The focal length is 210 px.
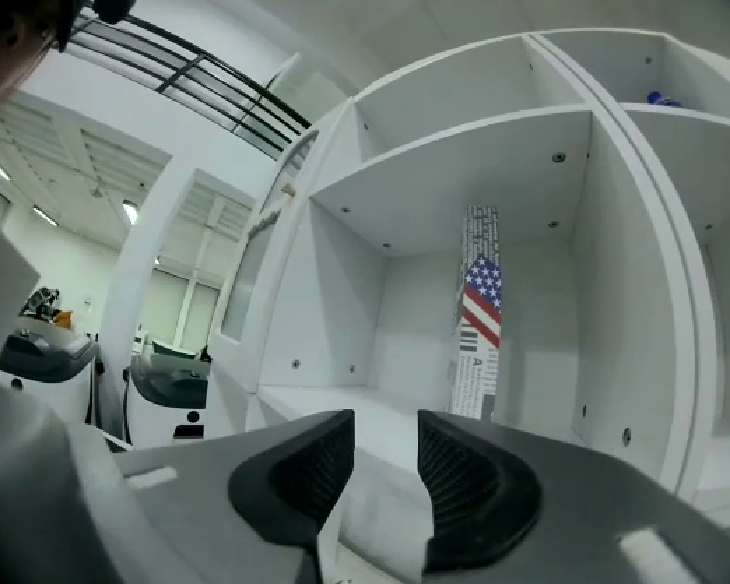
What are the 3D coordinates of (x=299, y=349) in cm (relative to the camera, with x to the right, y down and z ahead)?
(-10.4, 9.1, 32.5)

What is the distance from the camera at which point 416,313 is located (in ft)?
1.373

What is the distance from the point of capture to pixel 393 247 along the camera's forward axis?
17.90 inches

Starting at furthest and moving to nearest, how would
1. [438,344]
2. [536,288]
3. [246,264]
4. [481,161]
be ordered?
[246,264] → [438,344] → [536,288] → [481,161]

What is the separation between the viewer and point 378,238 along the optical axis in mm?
429

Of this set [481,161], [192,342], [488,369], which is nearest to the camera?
[488,369]

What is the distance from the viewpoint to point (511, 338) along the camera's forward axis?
0.953 ft

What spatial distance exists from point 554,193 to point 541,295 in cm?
16.3

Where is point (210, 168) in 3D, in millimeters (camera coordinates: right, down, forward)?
(-1205, -952, 1340)

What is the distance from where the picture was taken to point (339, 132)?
0.396 m

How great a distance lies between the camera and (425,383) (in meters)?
0.360

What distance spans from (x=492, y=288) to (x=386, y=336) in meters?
0.294

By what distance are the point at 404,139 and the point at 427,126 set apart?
0.233ft

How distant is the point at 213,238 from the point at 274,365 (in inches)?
131.08

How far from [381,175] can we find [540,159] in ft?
0.670

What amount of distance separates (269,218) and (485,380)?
459mm

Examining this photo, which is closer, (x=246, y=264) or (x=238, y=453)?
(x=238, y=453)

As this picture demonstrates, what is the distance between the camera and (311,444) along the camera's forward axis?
0.071 metres

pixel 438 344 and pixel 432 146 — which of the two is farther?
pixel 438 344

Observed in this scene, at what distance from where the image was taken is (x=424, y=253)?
448 millimetres

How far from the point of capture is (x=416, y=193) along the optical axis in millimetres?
290

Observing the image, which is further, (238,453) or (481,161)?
(481,161)

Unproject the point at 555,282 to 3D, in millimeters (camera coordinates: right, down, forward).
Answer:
(310, -18, 267)
